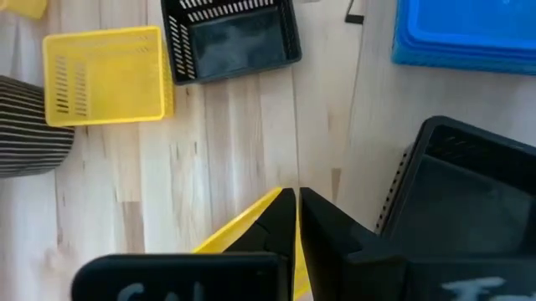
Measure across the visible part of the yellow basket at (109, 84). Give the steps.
Real size ≈ 12.2 cm
Edge pixels: (104, 30), (110, 122)
Size in the image = √((110 − 104)² + (122 − 30)²) = 92 px
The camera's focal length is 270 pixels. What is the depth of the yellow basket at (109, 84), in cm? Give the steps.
Distance from the camera = focal length × real size / size in the image = 270 × 12.2 / 92 = 35.8 cm
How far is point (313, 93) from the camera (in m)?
0.362
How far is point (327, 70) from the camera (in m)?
0.361
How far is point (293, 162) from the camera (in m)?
0.363
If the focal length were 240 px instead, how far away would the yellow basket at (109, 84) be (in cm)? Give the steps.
Distance from the camera = focal length × real size / size in the image = 240 × 12.2 / 92 = 31.8 cm
